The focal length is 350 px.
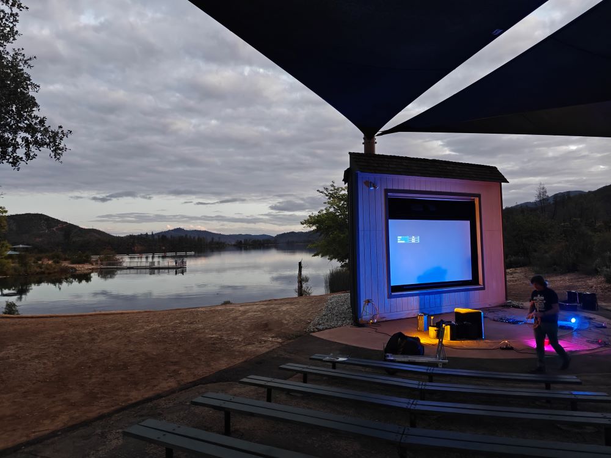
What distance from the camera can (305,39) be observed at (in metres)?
6.22

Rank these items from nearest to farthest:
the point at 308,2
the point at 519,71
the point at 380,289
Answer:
the point at 308,2 → the point at 519,71 → the point at 380,289

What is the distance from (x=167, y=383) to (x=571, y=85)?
27.8 feet

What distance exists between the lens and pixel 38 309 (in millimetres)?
22281

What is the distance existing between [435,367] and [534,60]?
17.0 feet

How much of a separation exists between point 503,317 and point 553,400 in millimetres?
5511

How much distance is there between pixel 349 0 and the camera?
498 cm

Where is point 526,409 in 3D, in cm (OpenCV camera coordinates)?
(190, 154, 300)

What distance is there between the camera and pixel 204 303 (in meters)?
23.3

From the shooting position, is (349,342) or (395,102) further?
(395,102)

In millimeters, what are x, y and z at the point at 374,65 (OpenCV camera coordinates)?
(1380, -3293, 7043)

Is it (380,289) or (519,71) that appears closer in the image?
(519,71)

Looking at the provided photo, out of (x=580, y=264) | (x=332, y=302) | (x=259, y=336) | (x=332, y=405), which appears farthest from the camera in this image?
(x=580, y=264)

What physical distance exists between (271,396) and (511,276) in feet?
61.3

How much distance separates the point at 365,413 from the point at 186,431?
1.88 meters

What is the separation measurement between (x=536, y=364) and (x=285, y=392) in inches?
158

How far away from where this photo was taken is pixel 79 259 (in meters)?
70.8

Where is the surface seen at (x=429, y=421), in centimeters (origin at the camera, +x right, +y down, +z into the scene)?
(124, 192, 350)

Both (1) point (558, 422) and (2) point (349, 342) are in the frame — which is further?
(2) point (349, 342)

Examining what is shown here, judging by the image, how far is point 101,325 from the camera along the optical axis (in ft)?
30.0

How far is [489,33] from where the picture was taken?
586 cm

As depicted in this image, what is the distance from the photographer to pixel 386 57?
6.72 metres

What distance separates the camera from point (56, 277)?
165 feet
